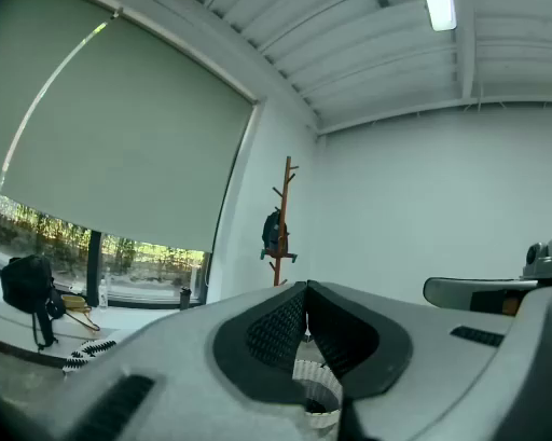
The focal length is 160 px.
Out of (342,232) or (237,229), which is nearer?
(237,229)

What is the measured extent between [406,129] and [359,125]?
0.63 meters

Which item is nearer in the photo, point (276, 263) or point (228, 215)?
point (276, 263)

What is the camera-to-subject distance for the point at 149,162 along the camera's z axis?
997 millimetres

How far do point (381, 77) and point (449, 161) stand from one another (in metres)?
1.13

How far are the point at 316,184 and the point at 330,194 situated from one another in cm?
26.6

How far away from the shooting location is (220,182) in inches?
55.93

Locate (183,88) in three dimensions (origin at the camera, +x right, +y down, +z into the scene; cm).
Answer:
(-82.6, -107.3, 104.8)

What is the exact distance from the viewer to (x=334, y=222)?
1755mm

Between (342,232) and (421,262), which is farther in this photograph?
(342,232)

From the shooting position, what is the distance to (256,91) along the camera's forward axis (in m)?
1.43

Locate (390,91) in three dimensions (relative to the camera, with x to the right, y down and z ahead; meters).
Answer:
(1.253, -1.437, 1.195)

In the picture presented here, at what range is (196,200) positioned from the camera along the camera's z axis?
4.209 ft

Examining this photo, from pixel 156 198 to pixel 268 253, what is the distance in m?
0.89

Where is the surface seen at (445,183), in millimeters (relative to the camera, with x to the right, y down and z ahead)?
(1556, -296, 999)

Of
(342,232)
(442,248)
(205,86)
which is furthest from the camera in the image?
(342,232)

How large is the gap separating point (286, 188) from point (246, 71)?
1.29 metres

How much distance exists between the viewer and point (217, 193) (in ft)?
4.61

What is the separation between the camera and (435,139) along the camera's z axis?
107.6cm

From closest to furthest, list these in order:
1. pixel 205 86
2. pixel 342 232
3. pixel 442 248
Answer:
pixel 442 248
pixel 205 86
pixel 342 232

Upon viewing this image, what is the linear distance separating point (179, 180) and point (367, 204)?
175.1 centimetres

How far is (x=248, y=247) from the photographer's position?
1.43 meters

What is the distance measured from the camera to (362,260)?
1458 millimetres
